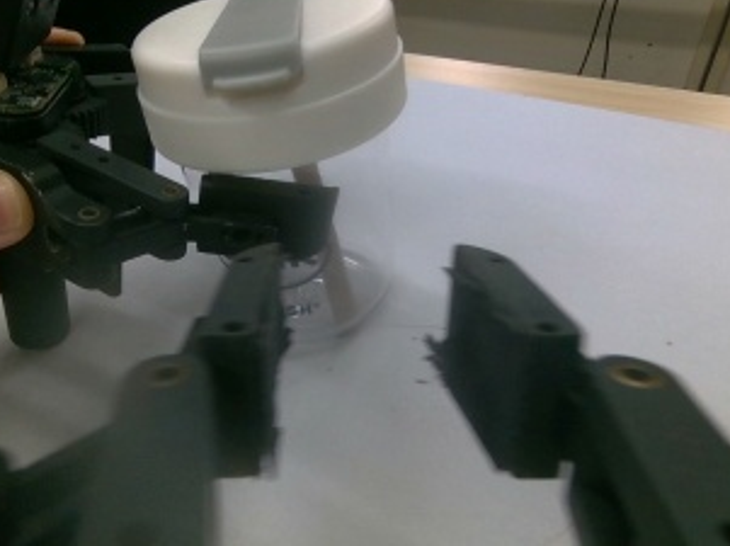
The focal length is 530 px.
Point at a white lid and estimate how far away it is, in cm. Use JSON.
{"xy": [267, 124], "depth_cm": 13.4}
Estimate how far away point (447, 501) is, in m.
0.15
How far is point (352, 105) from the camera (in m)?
0.14
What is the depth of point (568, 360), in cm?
7.3
